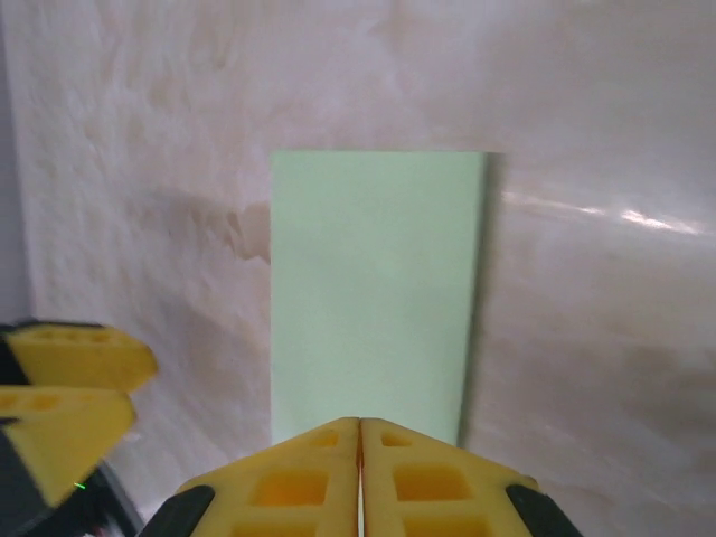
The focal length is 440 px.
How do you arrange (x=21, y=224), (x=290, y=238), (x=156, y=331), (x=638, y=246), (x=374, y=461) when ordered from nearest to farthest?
(x=374, y=461)
(x=638, y=246)
(x=290, y=238)
(x=156, y=331)
(x=21, y=224)

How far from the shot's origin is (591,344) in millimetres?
102

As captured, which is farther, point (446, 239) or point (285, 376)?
point (285, 376)

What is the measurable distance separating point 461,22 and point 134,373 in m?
0.200

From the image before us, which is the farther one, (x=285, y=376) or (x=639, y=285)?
(x=285, y=376)

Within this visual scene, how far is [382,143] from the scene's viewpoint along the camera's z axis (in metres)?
0.137

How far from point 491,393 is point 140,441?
1.070 ft

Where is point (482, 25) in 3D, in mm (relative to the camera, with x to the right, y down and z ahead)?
(31, -62, 110)

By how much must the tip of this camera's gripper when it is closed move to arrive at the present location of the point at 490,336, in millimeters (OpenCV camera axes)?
(36, -18, 27)

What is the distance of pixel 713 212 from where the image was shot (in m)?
0.083

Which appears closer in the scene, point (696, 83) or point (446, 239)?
point (696, 83)

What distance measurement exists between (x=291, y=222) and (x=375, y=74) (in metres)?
0.065

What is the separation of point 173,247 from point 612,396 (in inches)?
9.09

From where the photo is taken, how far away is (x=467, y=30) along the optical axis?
0.113 metres

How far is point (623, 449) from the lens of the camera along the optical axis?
0.100m

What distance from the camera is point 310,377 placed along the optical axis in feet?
0.588

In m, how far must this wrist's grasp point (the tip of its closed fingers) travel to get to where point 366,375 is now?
0.063

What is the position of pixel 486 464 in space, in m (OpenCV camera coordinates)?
(0.020, 0.031, 0.070)

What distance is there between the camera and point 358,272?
15.2 centimetres

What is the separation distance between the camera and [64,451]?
0.155 m

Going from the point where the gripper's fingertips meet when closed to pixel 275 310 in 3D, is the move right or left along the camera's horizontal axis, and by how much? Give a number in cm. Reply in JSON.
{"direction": "left", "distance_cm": 3.6}

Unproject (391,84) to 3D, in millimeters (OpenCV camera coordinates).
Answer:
(10, -57, 132)

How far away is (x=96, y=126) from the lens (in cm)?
32.1

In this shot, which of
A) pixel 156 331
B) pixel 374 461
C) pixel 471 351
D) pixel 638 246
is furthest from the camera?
pixel 156 331

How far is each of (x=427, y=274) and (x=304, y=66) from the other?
8.8 centimetres

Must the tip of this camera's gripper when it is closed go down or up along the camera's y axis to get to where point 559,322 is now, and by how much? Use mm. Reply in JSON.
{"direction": "up", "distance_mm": 23}

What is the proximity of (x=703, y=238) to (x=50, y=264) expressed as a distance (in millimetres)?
575
